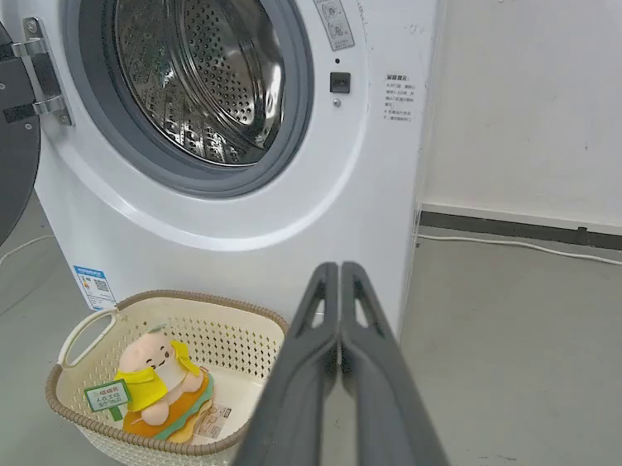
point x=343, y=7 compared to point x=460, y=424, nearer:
point x=343, y=7
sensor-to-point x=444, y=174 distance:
999 mm
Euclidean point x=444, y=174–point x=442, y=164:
27 mm
